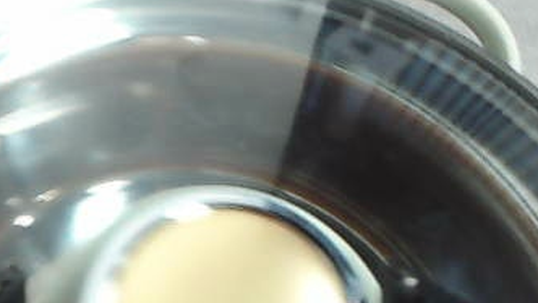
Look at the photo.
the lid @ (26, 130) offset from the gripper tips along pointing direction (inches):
3.5
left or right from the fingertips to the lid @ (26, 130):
left
